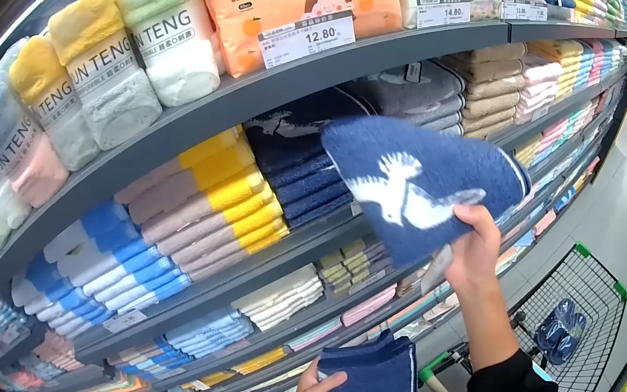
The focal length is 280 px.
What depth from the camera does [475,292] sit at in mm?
274

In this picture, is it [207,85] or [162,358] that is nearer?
[207,85]

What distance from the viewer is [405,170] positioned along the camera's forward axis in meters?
0.261

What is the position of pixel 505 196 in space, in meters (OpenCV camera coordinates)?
(0.198, 0.000, 0.244)

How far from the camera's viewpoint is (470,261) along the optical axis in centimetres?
26.9

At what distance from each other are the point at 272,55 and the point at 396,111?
0.228 m

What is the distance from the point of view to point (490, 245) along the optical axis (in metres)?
0.245

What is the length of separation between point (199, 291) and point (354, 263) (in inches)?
12.84

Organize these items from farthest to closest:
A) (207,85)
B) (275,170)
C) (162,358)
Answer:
(162,358) → (275,170) → (207,85)

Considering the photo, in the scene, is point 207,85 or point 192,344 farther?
point 192,344

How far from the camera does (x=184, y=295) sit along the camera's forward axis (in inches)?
17.38

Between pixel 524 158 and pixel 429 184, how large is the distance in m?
0.690

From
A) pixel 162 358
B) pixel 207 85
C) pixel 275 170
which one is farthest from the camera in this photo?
pixel 162 358

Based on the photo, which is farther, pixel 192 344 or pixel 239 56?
pixel 192 344

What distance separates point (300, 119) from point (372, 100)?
0.381 feet

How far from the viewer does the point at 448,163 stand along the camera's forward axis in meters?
0.252

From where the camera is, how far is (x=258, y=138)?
39.7 cm

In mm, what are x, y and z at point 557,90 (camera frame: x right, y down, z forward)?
(672, -310, 532)

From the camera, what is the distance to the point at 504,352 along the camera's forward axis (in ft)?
0.910

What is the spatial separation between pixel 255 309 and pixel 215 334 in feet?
0.417

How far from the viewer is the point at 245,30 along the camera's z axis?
23.5 cm

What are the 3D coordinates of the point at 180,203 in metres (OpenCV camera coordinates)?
(-0.180, 0.009, 0.350)

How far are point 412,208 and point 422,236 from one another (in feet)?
0.098
